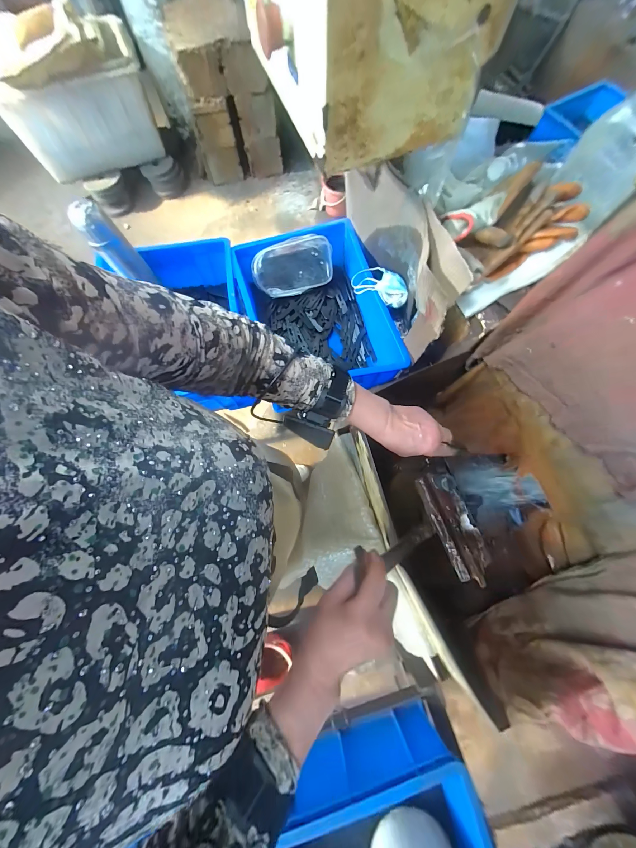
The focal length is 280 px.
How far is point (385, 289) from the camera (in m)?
0.60
